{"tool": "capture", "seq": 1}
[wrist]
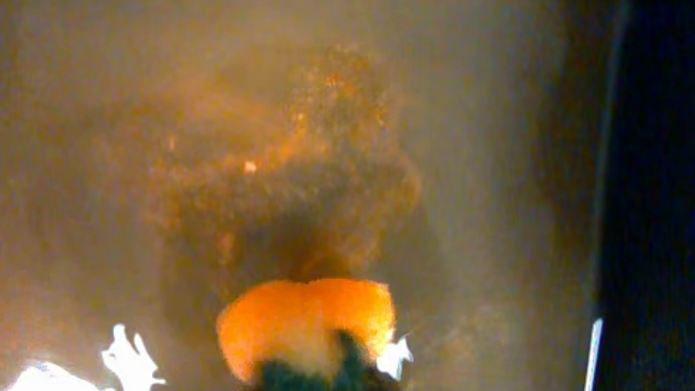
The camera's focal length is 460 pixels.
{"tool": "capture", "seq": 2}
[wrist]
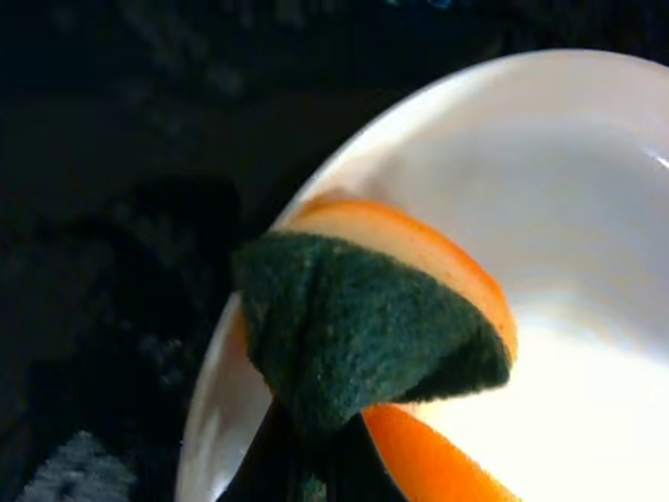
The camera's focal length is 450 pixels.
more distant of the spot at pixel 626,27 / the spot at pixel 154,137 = spot at pixel 626,27
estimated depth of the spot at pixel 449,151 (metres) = 0.11
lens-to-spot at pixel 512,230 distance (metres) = 0.12
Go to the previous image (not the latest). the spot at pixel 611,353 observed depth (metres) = 0.12
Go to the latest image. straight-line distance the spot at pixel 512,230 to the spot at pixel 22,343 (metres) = 0.12
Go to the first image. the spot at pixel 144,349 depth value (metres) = 0.11
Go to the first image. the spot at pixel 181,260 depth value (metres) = 0.10
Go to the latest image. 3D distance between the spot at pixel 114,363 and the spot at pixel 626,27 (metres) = 0.17
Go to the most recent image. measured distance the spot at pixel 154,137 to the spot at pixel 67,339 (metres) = 0.05
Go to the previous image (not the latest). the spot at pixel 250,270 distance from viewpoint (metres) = 0.11
